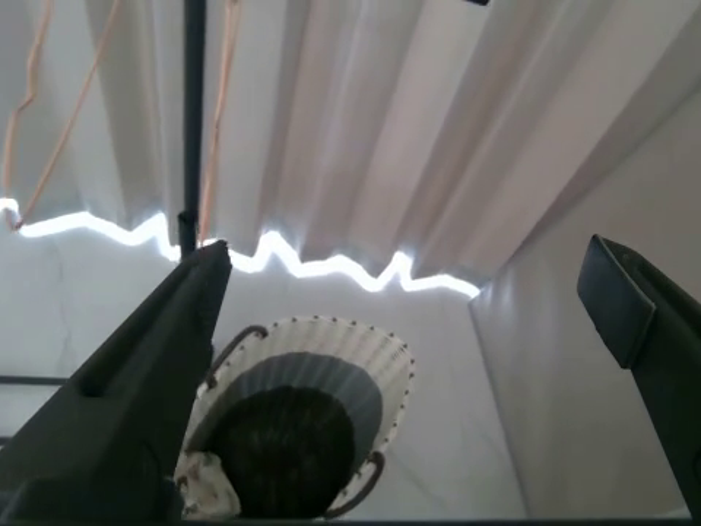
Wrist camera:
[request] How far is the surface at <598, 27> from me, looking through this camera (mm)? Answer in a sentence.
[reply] Looking through the camera, the surface at <598, 27> is about 902 mm away.
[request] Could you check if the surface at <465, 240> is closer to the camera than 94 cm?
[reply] No.
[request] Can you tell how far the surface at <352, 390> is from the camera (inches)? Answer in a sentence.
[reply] The camera is separated from the surface at <352, 390> by 43.5 in.
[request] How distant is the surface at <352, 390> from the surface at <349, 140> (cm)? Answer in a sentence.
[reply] distance from the surface at <349, 140> to the surface at <352, 390> is roughly 59.9 cm
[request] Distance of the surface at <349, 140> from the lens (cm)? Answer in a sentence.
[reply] Measured from the camera, the surface at <349, 140> is 115.9 cm away.
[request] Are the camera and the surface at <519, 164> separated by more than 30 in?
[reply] Yes.
